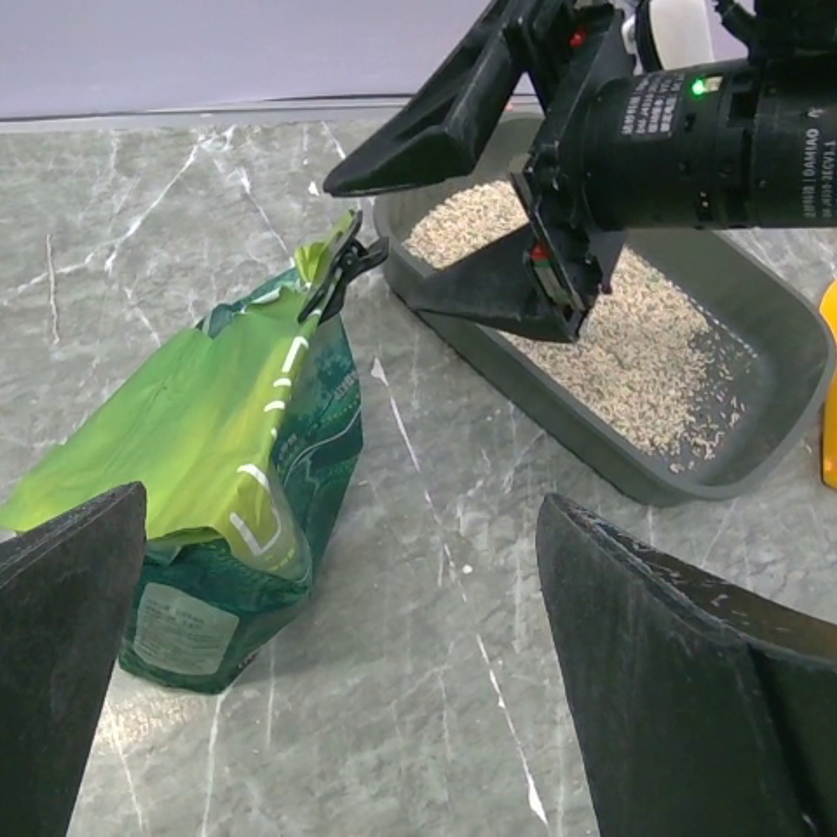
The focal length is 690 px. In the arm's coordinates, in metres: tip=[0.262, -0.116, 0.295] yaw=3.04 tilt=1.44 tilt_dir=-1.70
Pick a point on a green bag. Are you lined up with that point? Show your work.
Green bag: at (232, 473)
Spot straight below the gripper: (255, 714)
Gap right in the picture: about -0.025 m
Gap up in the picture: about 0.049 m
Picture right, in the arm's axes = (cos(yaw), sin(yaw)) = (cos(3.04), sin(3.04)) = (-0.995, 0.101)
Picture up, in the arm's axes = (-sin(yaw), cos(yaw)) = (-0.101, -0.995)
Move = gap right * picture right + gap up * picture up = -0.025 * (-0.995, 0.101) + 0.049 * (-0.101, -0.995) = (0.020, -0.051) m
Target = tip + move = (0.262, -0.116) + (0.020, -0.051) = (0.282, -0.167) m
Length of the move = sqrt(0.020^2 + (-0.051)^2) = 0.055 m
Lined up (within 0.02 m)? 0.055 >= 0.02, so no
